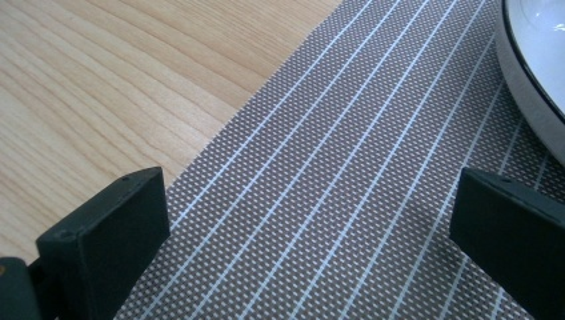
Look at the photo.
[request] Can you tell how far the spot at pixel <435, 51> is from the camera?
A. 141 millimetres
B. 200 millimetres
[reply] A.
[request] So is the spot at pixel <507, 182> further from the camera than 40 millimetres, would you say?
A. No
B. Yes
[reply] B.
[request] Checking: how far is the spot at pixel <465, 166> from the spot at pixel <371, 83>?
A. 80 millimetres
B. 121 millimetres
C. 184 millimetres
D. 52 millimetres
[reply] D.
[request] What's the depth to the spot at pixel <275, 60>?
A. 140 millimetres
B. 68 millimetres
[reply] A.
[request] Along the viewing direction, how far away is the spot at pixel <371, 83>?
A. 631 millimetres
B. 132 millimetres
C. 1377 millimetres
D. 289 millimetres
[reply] B.
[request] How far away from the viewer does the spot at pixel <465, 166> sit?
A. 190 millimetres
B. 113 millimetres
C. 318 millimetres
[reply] B.
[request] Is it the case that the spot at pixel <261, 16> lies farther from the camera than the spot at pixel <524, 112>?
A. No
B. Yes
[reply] B.
